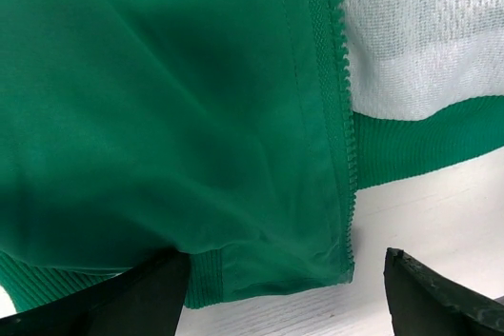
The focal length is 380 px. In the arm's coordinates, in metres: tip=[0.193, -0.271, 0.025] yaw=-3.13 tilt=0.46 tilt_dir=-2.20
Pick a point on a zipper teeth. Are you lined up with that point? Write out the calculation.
Zipper teeth: at (350, 128)
Where the gripper would land: (283, 254)
Offset right in the picture ~ 0.023 m
Offset up in the picture ~ 0.052 m
Picture right, in the arm's axes = (cos(yaw), sin(yaw)) = (cos(-3.13), sin(-3.13)) = (-1.000, -0.012)
Picture up, in the arm's axes = (-sin(yaw), cos(yaw)) = (0.012, -1.000)
Move = offset right * picture right + offset up * picture up = 0.023 * (-1.000, -0.012) + 0.052 * (0.012, -1.000) = (-0.022, -0.052) m
Goal = tip + move = (0.193, -0.271) + (-0.022, -0.052) = (0.171, -0.323) m
Distance to move = sqrt((-0.022)**2 + (-0.052)**2) = 0.056 m
Lined up (within 0.02 m)? 0.056 >= 0.02, so no
